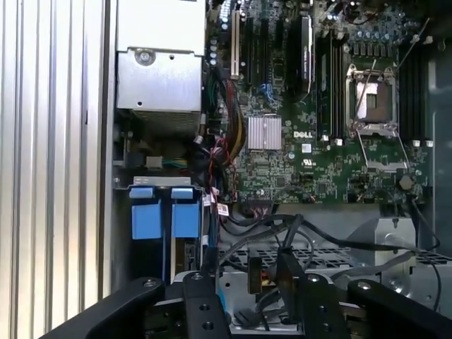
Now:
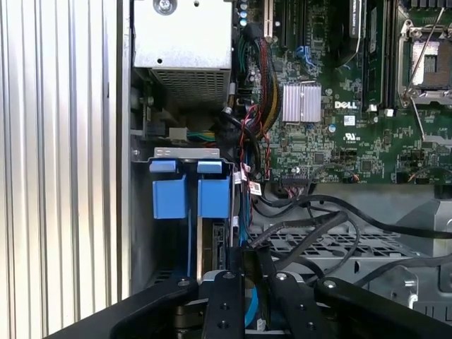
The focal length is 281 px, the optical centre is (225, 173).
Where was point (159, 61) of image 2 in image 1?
[140, 103]
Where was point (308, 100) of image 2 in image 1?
[270, 130]
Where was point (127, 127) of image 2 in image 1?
[110, 159]
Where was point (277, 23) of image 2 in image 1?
[243, 63]
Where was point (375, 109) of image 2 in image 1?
[327, 139]
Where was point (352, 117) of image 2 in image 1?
[309, 145]
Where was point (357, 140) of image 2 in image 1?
[313, 166]
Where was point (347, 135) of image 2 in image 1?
[304, 161]
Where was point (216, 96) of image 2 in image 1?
[188, 128]
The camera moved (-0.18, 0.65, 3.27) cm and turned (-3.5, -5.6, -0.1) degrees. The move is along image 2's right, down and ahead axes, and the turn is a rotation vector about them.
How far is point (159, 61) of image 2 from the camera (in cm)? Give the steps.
Same point in image 1: (140, 103)
Lens distortion: small
With the camera's turn undone = (140, 103) rotated by (3.5, 5.6, 0.1) degrees = (168, 86)
Disparity in y = 86 − 61 = 25 px
Pixels from centre = 86 − 173 = -87 px
Depth = (focal length × move down − pixels from centre × move ahead) ÷ disparity = (281 × 0.65 − (-87) × 3.27) ÷ 25 = (182.65 − (-284.49)) ÷ 25 = 467.14 ÷ 25 = 18.7 cm
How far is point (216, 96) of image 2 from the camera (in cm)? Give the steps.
Same point in image 1: (188, 128)
Lens distortion: small
With the camera's turn undone = (188, 128) rotated by (3.5, 5.6, 0.1) degrees = (216, 111)
Disparity in y = 111 − 96 = 15 px
Pixels from centre = 111 − 173 = -62 px
Depth = (focal length × move down − pixels from centre × move ahead) ÷ disparity = (281 × 0.65 − (-62) × 3.27) ÷ 15 = (182.65 − (-202.74)) ÷ 15 = 385.39 ÷ 15 = 25.7 cm
